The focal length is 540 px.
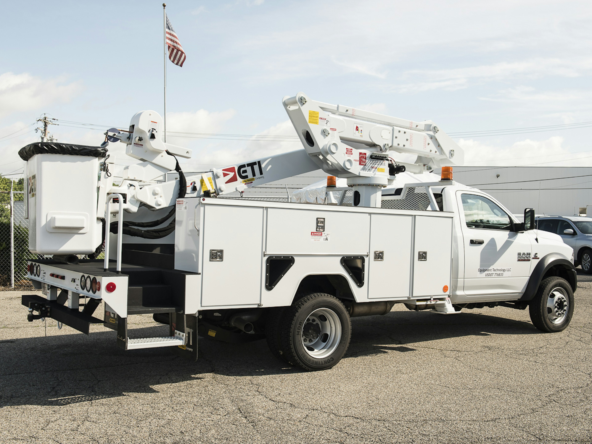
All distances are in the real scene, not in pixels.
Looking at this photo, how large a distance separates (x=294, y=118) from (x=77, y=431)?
4.41 meters

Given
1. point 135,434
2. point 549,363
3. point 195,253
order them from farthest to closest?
point 549,363 → point 195,253 → point 135,434

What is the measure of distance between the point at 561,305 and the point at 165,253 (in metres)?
6.23

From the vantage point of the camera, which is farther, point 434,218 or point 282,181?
point 282,181

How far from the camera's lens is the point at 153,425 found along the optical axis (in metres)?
4.36

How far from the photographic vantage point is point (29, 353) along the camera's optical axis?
6.66 meters

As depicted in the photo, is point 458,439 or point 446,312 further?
point 446,312

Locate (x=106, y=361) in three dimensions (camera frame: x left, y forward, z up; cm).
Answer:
(221, 633, -163)

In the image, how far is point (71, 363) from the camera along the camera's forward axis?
6.23 m

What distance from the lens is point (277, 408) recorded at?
4820 millimetres

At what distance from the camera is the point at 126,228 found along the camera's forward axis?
6.48 m

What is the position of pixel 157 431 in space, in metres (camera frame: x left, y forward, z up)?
(1.08, 4.23, -1.63)

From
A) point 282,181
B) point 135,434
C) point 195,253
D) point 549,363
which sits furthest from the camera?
point 282,181

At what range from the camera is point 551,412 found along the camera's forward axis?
488 centimetres

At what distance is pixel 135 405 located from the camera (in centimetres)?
484

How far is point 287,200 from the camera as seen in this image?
920 cm

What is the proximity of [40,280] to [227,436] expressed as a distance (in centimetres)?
331

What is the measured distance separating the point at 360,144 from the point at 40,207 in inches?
169

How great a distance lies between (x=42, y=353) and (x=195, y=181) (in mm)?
2837

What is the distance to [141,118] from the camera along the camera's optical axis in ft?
21.2

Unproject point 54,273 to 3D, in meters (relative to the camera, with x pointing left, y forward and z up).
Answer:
(2.60, 5.83, -0.56)

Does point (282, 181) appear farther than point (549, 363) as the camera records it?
Yes

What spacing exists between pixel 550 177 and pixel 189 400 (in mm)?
51338
